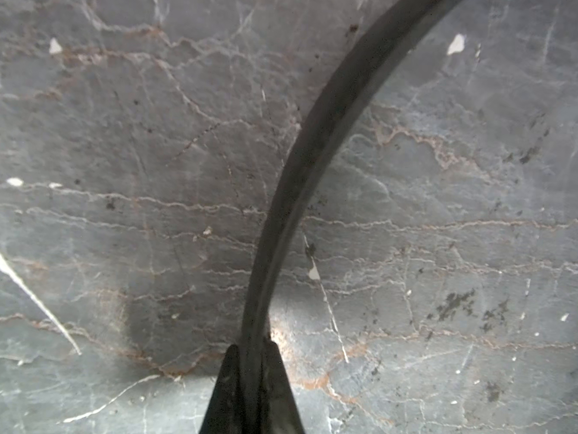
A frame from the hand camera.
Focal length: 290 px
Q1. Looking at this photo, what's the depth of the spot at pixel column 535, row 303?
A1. That's 125 mm.

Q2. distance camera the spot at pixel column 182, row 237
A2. About 82 mm.

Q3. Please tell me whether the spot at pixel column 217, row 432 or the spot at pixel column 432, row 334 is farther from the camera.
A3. The spot at pixel column 432, row 334 is deeper.

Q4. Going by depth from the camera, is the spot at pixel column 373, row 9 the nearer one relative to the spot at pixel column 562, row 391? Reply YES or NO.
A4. YES.

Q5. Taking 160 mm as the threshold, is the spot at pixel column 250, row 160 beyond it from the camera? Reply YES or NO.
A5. NO.

